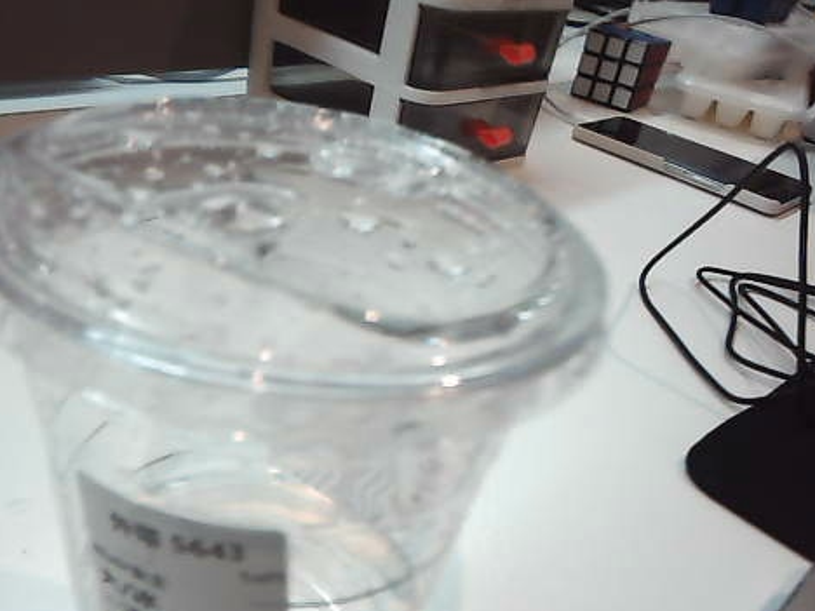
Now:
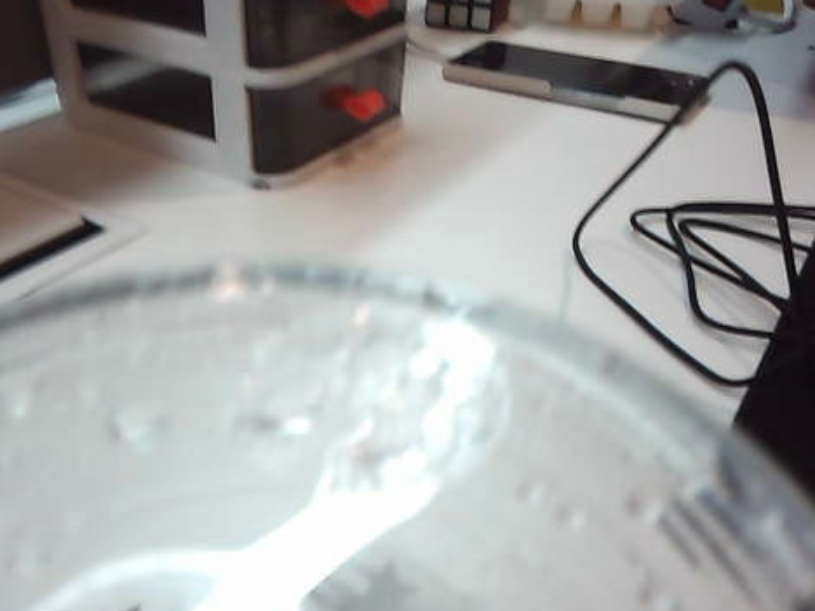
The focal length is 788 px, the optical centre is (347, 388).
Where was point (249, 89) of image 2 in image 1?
[403, 101]
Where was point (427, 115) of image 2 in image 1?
[547, 161]
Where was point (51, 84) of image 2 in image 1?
[244, 72]
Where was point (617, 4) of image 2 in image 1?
[750, 111]
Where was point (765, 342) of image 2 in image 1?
[779, 381]
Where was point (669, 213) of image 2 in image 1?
[735, 277]
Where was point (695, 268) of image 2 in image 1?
[740, 319]
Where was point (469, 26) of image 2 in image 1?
[609, 103]
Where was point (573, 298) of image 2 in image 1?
[627, 316]
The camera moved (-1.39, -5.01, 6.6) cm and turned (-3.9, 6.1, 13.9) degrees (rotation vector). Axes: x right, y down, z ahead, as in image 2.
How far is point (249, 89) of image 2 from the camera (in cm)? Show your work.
In image 1: (403, 101)
Lens distortion: small
Without the rotation = (403, 101) rotated by (3.9, -6.1, -13.9) degrees = (241, 43)
Shift in y = 43 − 89 = -46 px
Pixels from centre = 43 − 388 = -345 px
Depth = (focal length × move down − pixels from centre × move ahead) ÷ shift = (788 × (-5.01) − (-345) × 6.6) ÷ (-46) = (-3947.88 − (-2277)) ÷ (-46) = -1670.88 ÷ (-46) = 36.3 cm
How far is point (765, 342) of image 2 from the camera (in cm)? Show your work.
In image 1: (779, 381)
Lens distortion: small
Without the rotation = (779, 381) rotated by (3.9, -6.1, -13.9) degrees = (659, 240)
Shift in x = 659 − 765 = -106 px
Pixels from centre = 659 − 347 = 312 px
Depth = (focal length × move right − pixels from centre × move ahead) ÷ shift = (788 × (-1.39) − 312 × 6.6) ÷ (-106) = (-1095.32 − 2059.2) ÷ (-106) = -3154.52 ÷ (-106) = 29.8 cm
